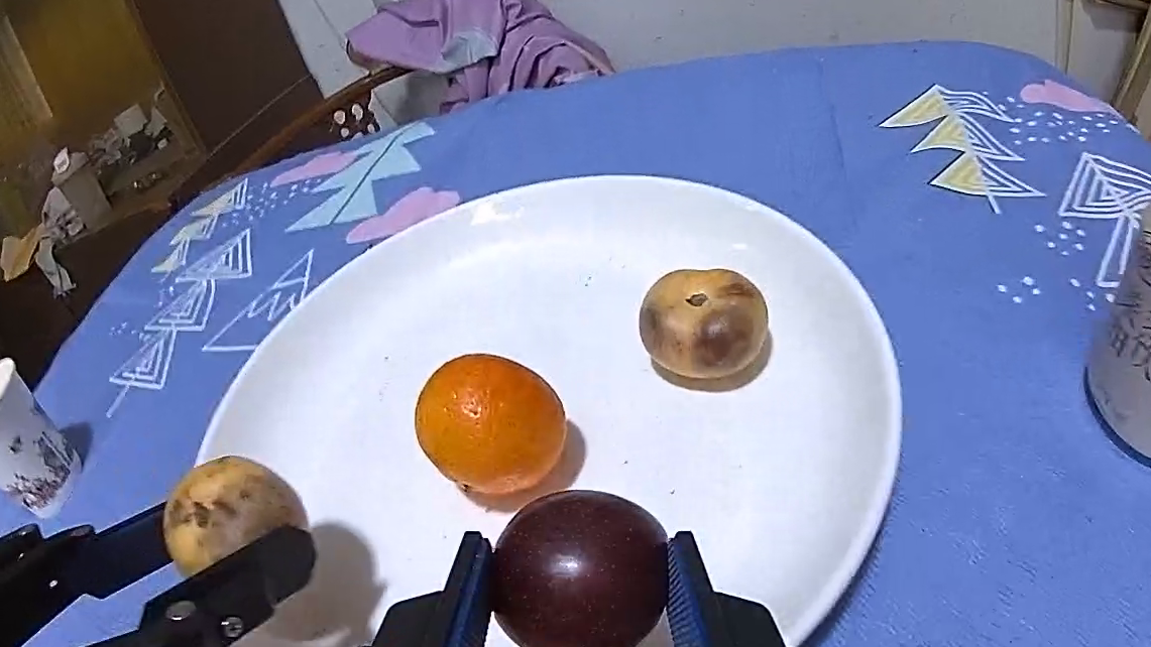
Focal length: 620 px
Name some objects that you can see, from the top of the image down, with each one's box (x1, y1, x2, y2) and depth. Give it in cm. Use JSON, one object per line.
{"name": "wooden chair", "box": [171, 67, 410, 210], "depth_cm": 100.9}
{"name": "orange tangerine", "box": [415, 354, 567, 496], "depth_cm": 17.9}

